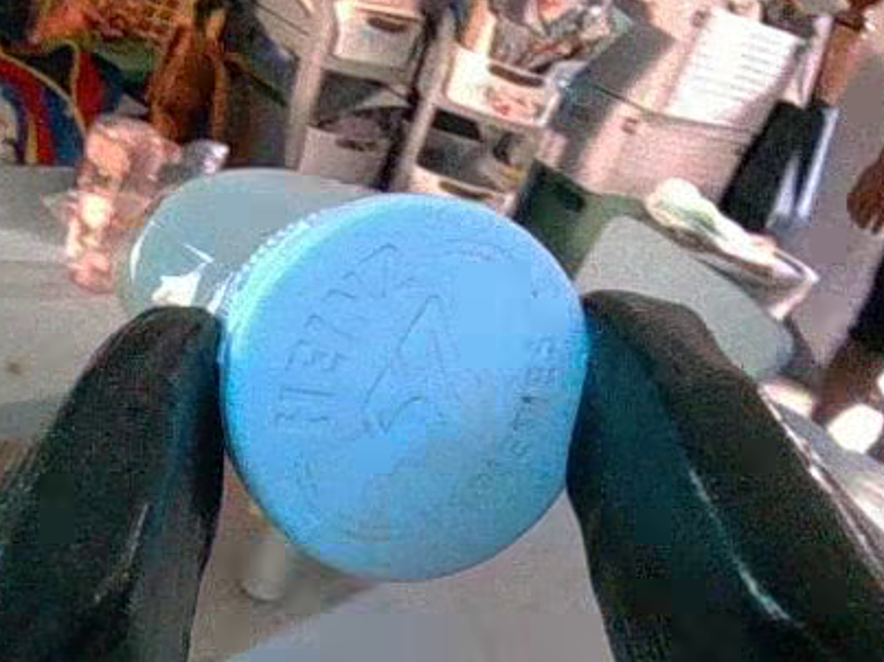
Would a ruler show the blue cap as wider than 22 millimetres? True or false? True
